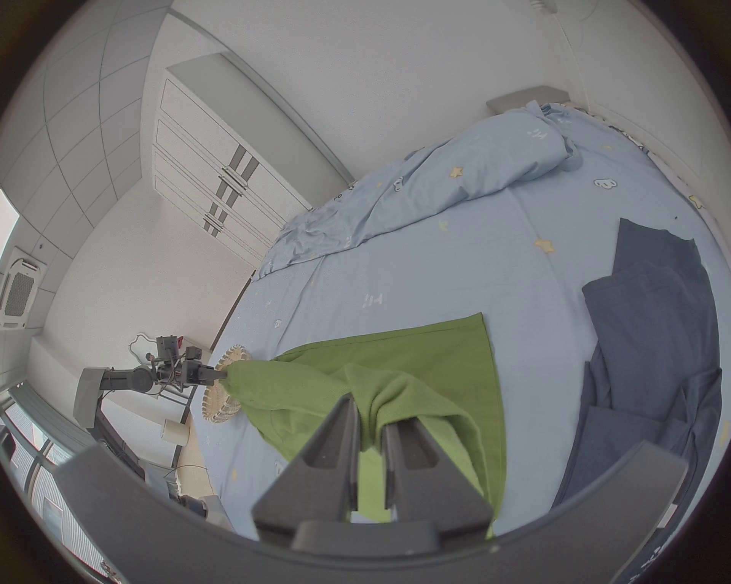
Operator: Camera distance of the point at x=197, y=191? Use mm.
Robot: In this image, the depth of the point at x=197, y=191 is roughly 1368 millimeters.
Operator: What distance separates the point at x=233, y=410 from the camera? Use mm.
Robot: In camera coordinates, the point at x=233, y=410 has a depth of 443 millimeters.
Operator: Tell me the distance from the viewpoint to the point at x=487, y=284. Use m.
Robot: The distance from the camera to the point at x=487, y=284 is 0.276 meters.
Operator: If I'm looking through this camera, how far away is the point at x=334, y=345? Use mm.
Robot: Along the camera's viewing axis, the point at x=334, y=345 is 404 millimeters out.
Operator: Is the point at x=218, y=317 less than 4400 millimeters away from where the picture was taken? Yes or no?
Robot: Yes.
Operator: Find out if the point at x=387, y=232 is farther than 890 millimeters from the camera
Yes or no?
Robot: No.
